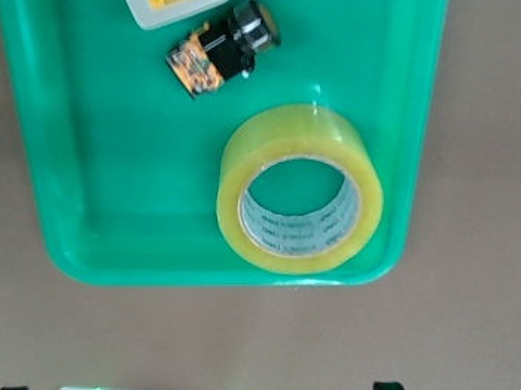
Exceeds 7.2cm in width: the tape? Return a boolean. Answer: true
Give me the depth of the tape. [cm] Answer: around 41.4cm
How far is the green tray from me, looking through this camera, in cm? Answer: around 41.6cm
